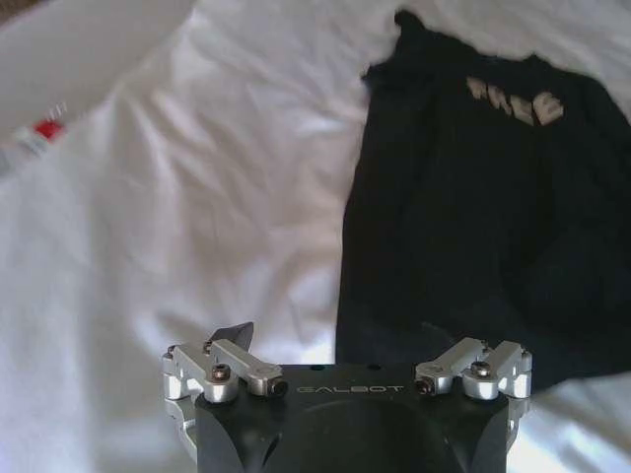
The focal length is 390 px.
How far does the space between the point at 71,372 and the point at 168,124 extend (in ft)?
0.735

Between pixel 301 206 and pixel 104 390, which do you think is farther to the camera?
pixel 301 206

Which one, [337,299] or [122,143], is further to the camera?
[122,143]

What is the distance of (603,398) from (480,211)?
0.157 meters

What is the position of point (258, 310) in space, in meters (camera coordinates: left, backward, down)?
(0.036, -0.238, 0.042)

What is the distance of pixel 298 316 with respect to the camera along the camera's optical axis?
0.241 metres

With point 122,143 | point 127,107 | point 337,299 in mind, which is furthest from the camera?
point 127,107

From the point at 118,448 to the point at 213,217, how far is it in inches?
6.01

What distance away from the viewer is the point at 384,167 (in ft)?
1.111

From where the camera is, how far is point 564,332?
0.255 m

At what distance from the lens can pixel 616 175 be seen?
43.8 centimetres

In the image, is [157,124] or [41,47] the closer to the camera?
[157,124]

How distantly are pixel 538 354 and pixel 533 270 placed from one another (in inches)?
2.70

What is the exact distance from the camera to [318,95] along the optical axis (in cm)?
46.8

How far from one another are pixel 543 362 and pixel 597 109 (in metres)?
0.528

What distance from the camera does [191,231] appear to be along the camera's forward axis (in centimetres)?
25.8

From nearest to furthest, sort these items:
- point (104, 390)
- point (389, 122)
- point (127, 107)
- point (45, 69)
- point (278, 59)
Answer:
point (104, 390) < point (127, 107) < point (389, 122) < point (278, 59) < point (45, 69)

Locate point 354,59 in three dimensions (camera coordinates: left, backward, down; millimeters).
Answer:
(-54, -561, -264)

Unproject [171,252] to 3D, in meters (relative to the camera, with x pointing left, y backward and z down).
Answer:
(0.091, -0.241, 0.007)

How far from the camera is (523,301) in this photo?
0.268 metres

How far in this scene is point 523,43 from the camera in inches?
32.49

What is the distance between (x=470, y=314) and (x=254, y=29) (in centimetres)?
51.7

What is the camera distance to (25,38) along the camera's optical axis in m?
0.806
